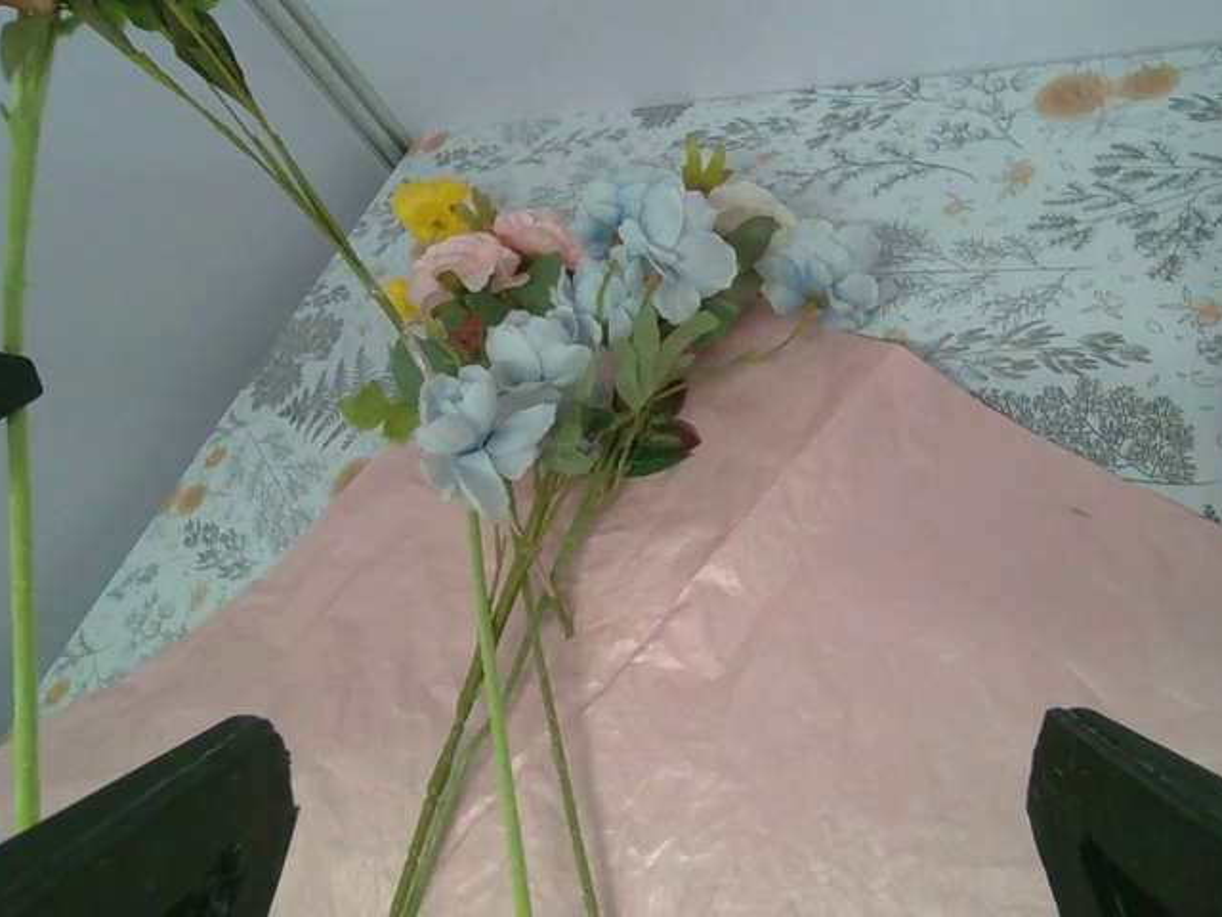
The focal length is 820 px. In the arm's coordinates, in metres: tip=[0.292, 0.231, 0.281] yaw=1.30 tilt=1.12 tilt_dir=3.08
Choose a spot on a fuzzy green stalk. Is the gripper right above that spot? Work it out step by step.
Fuzzy green stalk: pixel (33, 71)
Going straight down, the gripper lands: below the image
Offset right in the image ≈ -0.237 m
Offset up in the image ≈ 0.260 m
Image right, in the arm's axes = (cos(yaw), sin(yaw)) = (cos(1.30), sin(1.30)) = (0.267, 0.964)
Image up, in the arm's axes = (-sin(yaw), cos(yaw)) = (-0.964, 0.267)
Move = offset right * image right + offset up * image up = -0.237 * (0.267, 0.964) + 0.260 * (-0.964, 0.267) = (-0.314, -0.159) m
Goal = tip + move = (0.292, 0.231) + (-0.314, -0.159) = (-0.022, 0.072) m
Distance to move = sqrt((-0.314)^2 + (-0.159)^2) = 0.352 m
Lined up (within 0.02 m)? 0.352 >= 0.02, so no
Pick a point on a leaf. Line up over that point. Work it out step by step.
Leaf: pixel (753, 234)
Going straight down, the gripper lands: below the image
Offset right in the image ≈ -0.039 m
Offset up in the image ≈ 0.353 m
Image right, in the arm's axes = (cos(yaw), sin(yaw)) = (cos(1.30), sin(1.30)) = (0.267, 0.964)
Image up, in the arm's axes = (-sin(yaw), cos(yaw)) = (-0.964, 0.267)
Move = offset right * image right + offset up * image up = -0.039 * (0.267, 0.964) + 0.353 * (-0.964, 0.267) = (-0.351, 0.057) m
Goal = tip + move = (0.292, 0.231) + (-0.351, 0.057) = (-0.059, 0.288) m
Distance to move = sqrt((-0.351)^2 + 0.057^2) = 0.356 m
Lined up before the move (within 0.02 m)? 0.356 >= 0.02, so no
